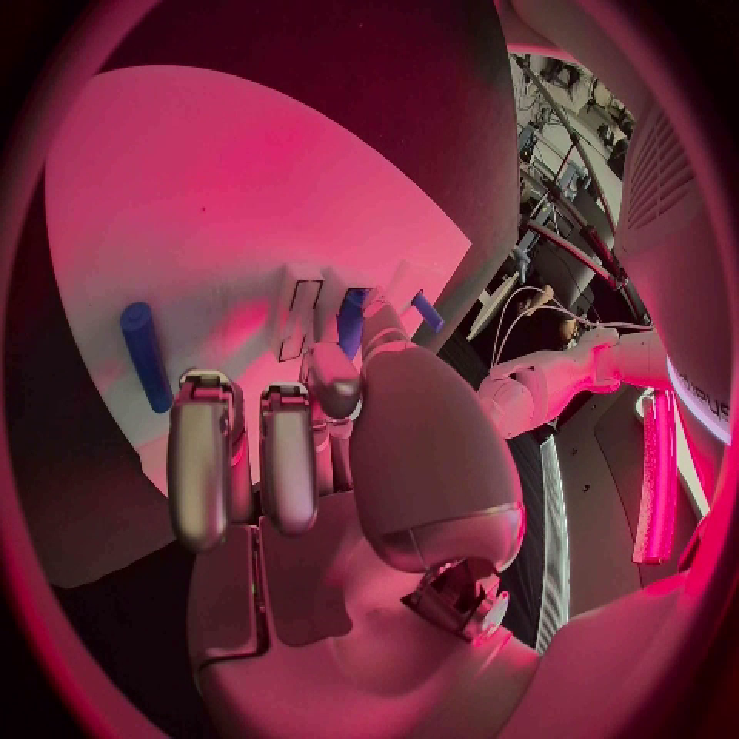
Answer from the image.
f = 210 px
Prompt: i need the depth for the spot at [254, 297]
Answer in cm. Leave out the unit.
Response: 9.9

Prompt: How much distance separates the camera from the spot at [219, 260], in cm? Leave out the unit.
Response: 7.3

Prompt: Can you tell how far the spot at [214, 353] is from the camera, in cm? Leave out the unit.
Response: 10.1

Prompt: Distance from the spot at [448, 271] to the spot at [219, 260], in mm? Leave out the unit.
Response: 281

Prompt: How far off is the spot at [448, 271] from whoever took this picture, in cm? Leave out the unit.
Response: 27.2

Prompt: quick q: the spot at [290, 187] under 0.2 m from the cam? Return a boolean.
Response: True

